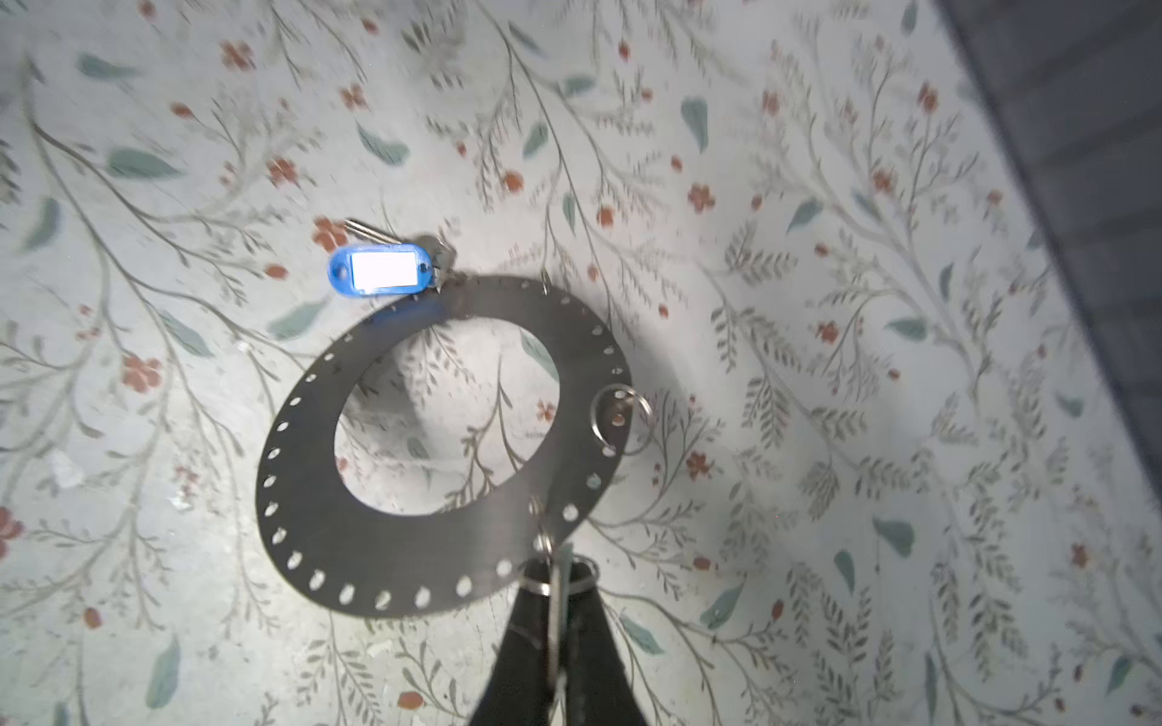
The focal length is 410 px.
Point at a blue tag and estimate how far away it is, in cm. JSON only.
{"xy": [369, 270], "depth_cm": 18.4}
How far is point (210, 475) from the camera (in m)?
0.177
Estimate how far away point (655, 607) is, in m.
0.208
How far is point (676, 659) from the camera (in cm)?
20.7
